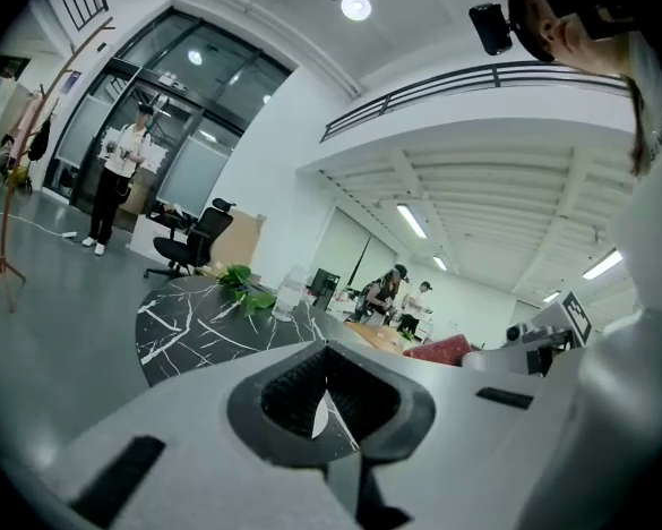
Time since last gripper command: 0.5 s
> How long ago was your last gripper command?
My last gripper command was 0.5 s ago.
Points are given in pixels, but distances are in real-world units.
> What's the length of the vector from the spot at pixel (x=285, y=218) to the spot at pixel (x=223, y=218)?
5.2 feet.
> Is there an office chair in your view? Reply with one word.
Yes
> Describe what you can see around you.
I'm in a bright, white-walled indoor space with a grey floor, a railed upper level and long ceiling lights. In front of my gripper is a dark, white-veined tabletop with a green plant and a clear container on it. Several people are around the room, including one standing near the glass doors and one close by at the upper right.
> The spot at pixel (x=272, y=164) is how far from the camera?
9.1 feet.
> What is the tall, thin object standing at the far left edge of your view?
A coat rack.
